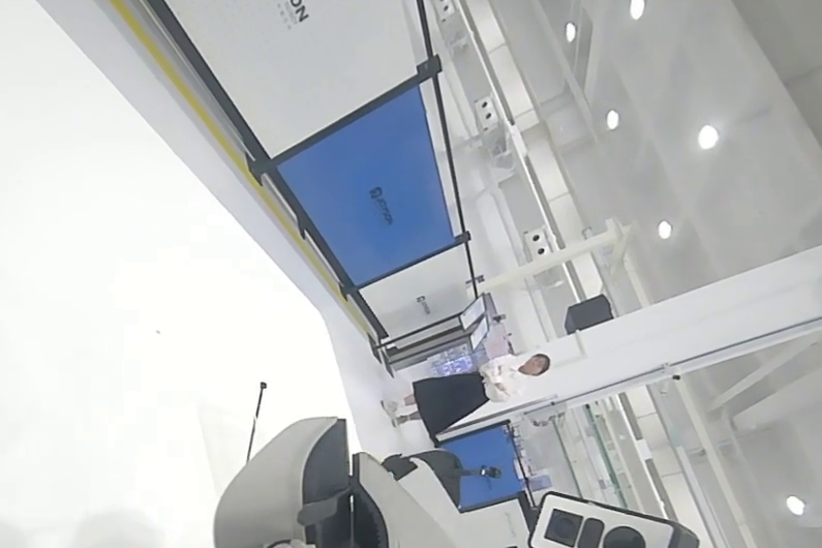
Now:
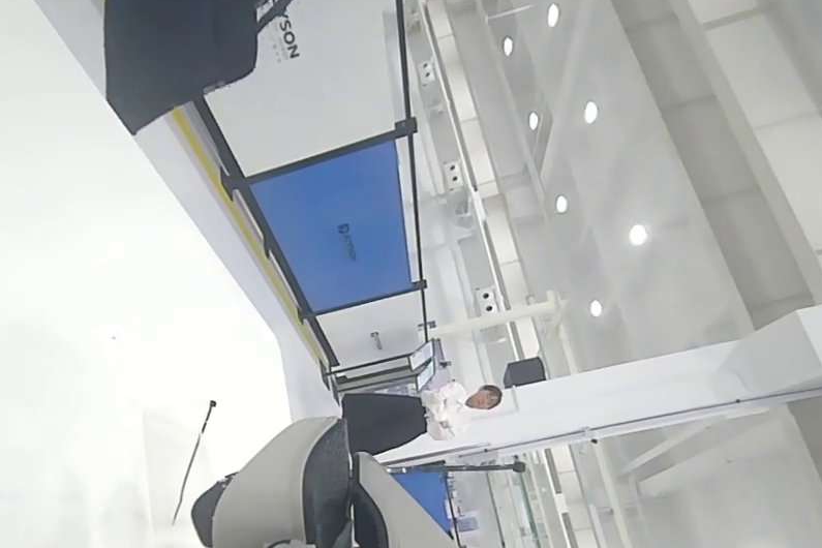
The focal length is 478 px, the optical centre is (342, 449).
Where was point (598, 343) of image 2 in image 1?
[671, 268]
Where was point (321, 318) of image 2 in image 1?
[364, 291]
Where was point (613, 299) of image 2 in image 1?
[685, 215]
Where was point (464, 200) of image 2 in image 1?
[501, 137]
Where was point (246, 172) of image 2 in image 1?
[271, 153]
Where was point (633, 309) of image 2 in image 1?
[710, 223]
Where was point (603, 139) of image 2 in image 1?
[654, 34]
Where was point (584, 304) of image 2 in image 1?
[651, 227]
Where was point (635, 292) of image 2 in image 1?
[709, 204]
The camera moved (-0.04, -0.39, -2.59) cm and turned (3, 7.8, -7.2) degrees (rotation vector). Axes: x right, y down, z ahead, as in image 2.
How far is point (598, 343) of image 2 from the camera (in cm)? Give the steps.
Match in image 1: (671, 268)
Lens distortion: small
Without the rotation = (671, 268) rotated by (-3, -7.8, 7.2) degrees = (595, 344)
Disparity in x = 595 - 598 = -3 px, too small to triangulate
Estimated depth: about 383.9 cm
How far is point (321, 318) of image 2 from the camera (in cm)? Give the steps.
Match in image 1: (364, 291)
Lens distortion: small
Without the rotation = (364, 291) rotated by (-3, -7.8, 7.2) degrees = (317, 318)
Disparity in x = 317 - 321 = -4 px, too small to triangulate
Estimated depth: about 330.1 cm
